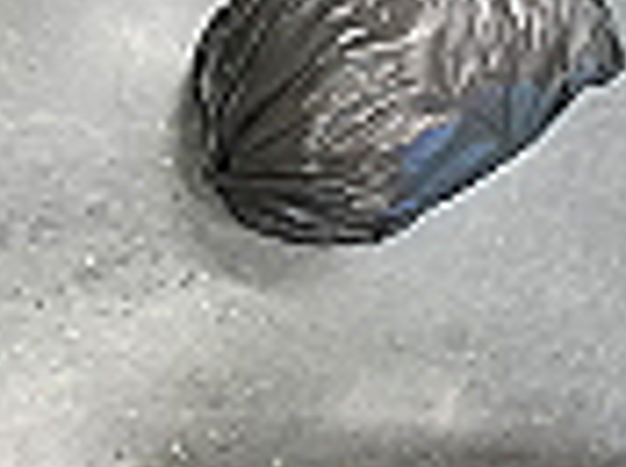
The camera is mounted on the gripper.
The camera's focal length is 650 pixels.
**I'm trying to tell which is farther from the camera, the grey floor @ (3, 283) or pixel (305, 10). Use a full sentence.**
From the camera's viewpoint, the farther of the grey floor @ (3, 283) and pixel (305, 10) is the grey floor @ (3, 283).

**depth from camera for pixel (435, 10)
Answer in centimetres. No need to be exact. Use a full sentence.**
The distance between the lens and pixel (435, 10) is 47 centimetres.

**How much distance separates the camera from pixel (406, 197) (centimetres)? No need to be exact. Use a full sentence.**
The z-distance from the camera to pixel (406, 197) is 50 centimetres.

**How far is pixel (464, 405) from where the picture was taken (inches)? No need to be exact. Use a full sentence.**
Relative to the camera, pixel (464, 405) sits at a depth of 29 inches.

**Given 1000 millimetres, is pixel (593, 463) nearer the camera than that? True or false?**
true

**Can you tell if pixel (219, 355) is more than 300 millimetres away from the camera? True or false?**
true

